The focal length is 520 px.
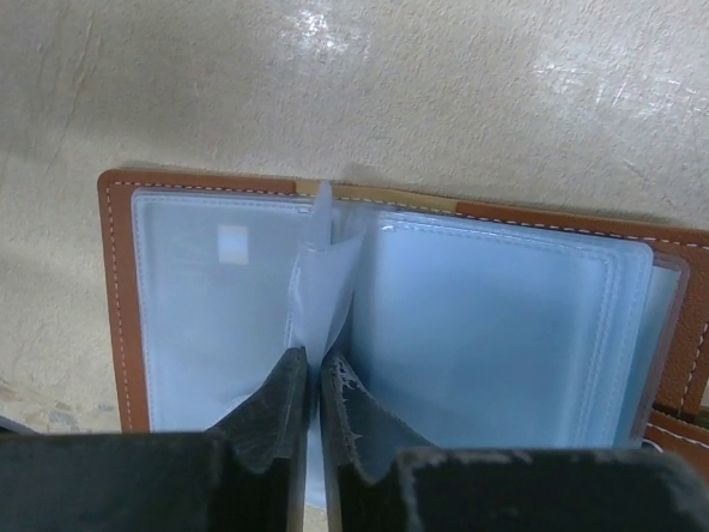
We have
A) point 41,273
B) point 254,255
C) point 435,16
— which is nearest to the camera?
point 435,16

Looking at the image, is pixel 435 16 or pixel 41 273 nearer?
pixel 435 16

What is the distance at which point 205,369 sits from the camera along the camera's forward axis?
15.8cm

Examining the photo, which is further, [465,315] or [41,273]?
[41,273]

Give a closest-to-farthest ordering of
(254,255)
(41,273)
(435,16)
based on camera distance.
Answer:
(435,16) → (254,255) → (41,273)

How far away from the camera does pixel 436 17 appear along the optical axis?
4.83 inches

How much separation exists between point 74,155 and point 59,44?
31 millimetres

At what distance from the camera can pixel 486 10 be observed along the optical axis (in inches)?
4.74

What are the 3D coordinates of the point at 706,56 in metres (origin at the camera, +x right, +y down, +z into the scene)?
(0.075, -0.045, 0.115)

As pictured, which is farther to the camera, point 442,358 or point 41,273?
point 41,273

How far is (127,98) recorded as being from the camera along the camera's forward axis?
14.2cm

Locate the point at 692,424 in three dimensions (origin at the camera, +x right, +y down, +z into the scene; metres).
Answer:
(0.081, 0.038, 0.129)

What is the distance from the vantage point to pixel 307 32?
129mm

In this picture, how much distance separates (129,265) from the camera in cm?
15.4

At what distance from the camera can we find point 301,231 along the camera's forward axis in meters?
0.138

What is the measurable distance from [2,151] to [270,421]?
0.132 m

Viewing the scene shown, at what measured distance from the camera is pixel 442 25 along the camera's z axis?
0.123 meters

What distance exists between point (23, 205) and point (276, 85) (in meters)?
0.093

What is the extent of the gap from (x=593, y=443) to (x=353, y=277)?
7.3cm

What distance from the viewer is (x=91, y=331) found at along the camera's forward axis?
168 mm

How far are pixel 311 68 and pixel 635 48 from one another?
0.241 feet

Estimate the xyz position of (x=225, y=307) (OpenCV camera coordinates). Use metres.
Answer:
(-0.038, 0.012, 0.151)

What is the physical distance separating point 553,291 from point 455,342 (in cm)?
2.7
